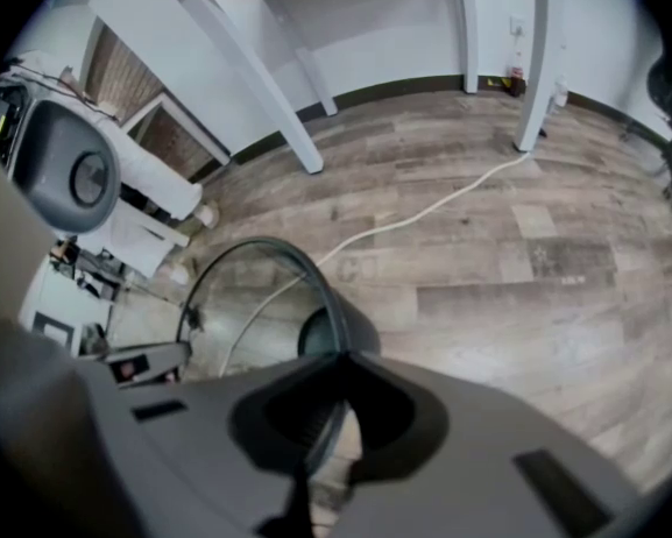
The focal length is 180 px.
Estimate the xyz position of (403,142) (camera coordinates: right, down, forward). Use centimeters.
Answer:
(23.9, -45.4, 52.1)

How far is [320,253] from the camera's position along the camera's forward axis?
0.480 metres

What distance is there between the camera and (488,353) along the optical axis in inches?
9.87

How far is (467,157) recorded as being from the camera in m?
0.405

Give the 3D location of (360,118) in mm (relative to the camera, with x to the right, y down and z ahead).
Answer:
(112, -726, 682)

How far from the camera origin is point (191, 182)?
136.5cm

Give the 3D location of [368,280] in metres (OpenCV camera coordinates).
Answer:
(0.076, 0.026, 0.402)

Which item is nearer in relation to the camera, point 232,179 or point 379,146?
point 379,146

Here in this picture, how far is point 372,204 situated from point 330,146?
42.0 centimetres

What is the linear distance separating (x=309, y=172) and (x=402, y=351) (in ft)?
2.245

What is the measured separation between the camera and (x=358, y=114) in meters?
0.703

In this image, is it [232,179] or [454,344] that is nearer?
[454,344]

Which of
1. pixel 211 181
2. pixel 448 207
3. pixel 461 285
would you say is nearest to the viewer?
pixel 461 285

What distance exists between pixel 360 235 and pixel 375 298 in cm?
17.1

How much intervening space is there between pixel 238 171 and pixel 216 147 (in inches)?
15.89

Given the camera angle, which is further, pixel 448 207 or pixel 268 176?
pixel 268 176

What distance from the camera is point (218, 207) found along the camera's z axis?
890 millimetres

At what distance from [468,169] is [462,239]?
0.809ft

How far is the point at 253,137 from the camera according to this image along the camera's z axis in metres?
0.816

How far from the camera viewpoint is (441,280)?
337 millimetres

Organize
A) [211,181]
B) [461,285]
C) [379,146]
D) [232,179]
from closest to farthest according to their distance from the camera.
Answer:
[461,285], [379,146], [232,179], [211,181]

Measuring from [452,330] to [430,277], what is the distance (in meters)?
0.118

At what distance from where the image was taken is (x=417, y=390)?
58 millimetres
